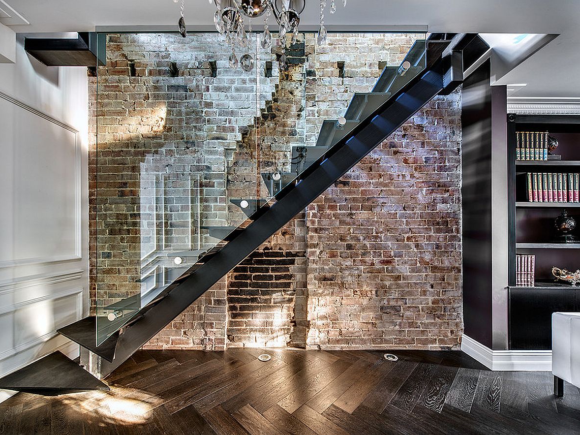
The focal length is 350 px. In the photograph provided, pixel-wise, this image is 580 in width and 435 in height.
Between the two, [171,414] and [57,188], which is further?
[57,188]

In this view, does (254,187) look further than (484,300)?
No

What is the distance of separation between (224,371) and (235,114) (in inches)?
82.0

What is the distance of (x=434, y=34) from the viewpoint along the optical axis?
8.82ft

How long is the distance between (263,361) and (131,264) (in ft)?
5.04

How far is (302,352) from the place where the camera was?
3.36 meters

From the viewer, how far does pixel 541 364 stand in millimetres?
3002

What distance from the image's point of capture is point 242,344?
3.49m

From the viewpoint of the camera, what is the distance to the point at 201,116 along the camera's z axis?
232cm

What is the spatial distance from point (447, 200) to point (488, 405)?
5.98 ft

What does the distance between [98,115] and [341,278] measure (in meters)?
2.49

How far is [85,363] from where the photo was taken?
2676mm

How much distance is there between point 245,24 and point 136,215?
4.95 ft

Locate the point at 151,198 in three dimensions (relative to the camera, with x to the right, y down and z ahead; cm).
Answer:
(-92, -13, 231)

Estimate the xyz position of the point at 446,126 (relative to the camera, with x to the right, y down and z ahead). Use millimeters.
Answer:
(1560, -902, 3435)

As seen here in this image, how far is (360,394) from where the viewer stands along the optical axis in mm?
2526

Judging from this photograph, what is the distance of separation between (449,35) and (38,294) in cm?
404

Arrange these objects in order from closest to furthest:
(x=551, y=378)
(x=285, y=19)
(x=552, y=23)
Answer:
1. (x=285, y=19)
2. (x=552, y=23)
3. (x=551, y=378)

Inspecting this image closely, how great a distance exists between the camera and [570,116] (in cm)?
332

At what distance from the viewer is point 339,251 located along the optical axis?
3.44 m

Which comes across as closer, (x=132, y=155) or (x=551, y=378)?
(x=132, y=155)

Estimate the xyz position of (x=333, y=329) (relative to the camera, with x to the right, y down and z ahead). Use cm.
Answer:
(43, 111, 343)

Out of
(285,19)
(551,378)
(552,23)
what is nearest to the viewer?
(285,19)
